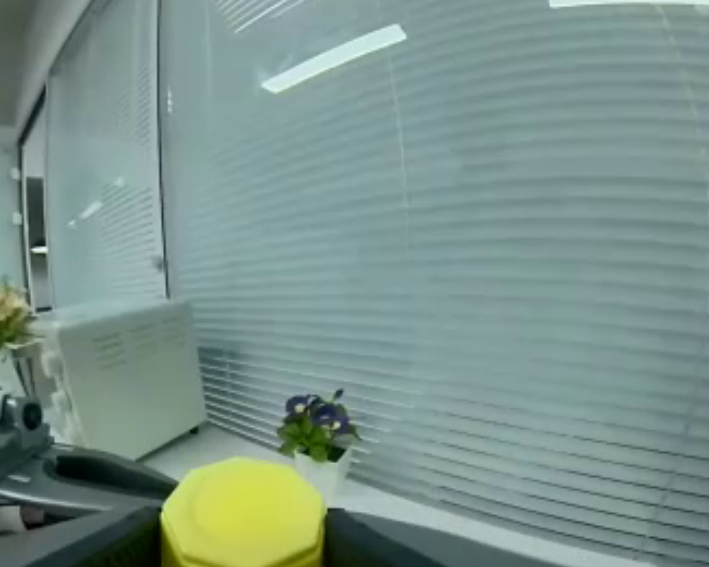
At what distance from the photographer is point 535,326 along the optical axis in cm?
39.1

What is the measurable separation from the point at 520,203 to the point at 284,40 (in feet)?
1.504

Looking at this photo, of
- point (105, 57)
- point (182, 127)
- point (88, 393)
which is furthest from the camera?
point (105, 57)

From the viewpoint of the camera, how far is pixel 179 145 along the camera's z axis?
2.144 ft

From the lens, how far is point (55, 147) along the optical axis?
1.086m

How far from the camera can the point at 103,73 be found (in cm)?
84.0

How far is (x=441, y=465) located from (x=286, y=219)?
443 millimetres

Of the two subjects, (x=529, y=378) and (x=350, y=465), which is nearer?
(x=529, y=378)

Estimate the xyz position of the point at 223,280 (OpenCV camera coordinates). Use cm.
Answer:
(-25.0, -1.2, 61.1)

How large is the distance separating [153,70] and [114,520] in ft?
3.138

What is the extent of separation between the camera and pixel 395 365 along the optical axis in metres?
0.468

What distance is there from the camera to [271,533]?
0.070m

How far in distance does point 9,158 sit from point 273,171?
8.383 ft

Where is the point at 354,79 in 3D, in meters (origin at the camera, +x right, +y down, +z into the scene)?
(0.015, -0.302, 0.480)

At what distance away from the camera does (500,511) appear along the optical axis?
39.1 cm

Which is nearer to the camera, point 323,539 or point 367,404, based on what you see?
point 323,539

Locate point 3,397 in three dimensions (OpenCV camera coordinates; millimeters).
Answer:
(-196, 59, 109)

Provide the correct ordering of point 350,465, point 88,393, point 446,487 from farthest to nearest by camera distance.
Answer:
1. point 350,465
2. point 446,487
3. point 88,393

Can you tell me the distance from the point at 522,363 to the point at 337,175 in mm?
353

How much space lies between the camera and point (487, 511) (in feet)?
1.304

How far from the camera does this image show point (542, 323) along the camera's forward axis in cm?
38.8

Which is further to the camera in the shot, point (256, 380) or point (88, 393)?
point (256, 380)

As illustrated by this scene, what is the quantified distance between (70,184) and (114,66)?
504 mm
